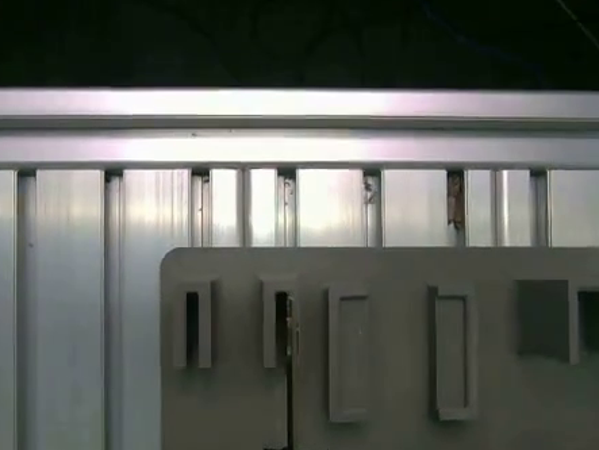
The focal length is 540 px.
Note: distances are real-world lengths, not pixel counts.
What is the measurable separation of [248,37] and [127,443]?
0.99 meters

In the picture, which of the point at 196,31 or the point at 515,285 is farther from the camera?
the point at 196,31

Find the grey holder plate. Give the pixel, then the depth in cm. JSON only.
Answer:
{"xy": [223, 422], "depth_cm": 22.8}

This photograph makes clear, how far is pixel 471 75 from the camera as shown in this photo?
1.14 meters

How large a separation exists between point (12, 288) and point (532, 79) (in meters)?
1.15

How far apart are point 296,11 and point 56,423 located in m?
1.03

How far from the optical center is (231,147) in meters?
0.25

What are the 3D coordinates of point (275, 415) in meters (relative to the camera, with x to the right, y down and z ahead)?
(-0.011, 0.084, 0.231)

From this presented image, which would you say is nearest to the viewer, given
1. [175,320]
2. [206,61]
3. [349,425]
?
[175,320]

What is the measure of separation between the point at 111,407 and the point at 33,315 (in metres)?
0.06

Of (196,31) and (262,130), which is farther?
(196,31)

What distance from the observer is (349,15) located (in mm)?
1120

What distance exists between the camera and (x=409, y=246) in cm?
25.1

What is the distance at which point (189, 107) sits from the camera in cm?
24.8

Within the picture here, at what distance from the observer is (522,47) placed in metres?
1.16

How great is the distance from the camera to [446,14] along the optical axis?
3.754 feet

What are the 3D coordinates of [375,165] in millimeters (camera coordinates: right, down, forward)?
(35, -27, 256)

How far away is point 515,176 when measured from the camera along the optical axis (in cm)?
26.2
